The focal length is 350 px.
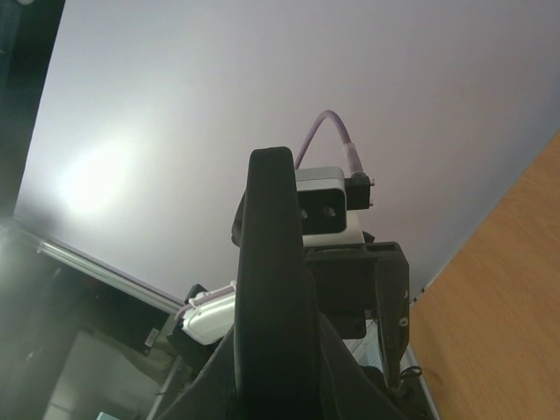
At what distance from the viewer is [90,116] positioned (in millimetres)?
721

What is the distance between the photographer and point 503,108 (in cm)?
67.9

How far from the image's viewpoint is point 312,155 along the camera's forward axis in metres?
0.736

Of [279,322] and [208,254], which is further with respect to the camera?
[208,254]

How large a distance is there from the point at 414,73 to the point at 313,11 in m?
0.224

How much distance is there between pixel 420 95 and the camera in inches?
26.80

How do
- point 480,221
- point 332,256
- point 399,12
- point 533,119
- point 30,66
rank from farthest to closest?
point 30,66, point 480,221, point 533,119, point 399,12, point 332,256

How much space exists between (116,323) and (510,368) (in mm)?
909

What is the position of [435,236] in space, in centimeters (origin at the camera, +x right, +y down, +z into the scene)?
(35.4, 6.1, 79.1)

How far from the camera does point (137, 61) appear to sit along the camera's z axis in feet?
2.208

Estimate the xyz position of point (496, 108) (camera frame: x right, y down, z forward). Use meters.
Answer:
(0.428, -0.199, 0.681)

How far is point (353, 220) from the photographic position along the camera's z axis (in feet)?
0.889

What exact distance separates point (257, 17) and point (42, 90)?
0.469 meters

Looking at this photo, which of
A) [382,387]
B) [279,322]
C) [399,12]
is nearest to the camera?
[279,322]

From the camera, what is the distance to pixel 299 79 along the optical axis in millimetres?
678

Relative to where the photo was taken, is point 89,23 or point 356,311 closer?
point 356,311

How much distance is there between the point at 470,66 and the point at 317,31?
0.986ft

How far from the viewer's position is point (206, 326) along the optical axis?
0.476m

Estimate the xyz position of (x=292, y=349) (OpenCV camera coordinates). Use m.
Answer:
(0.002, 0.024, 0.061)

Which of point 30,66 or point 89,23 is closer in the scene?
point 89,23

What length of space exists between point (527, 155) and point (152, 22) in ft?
2.591

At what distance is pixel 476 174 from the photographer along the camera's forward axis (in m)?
0.730

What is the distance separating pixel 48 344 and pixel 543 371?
3.721m
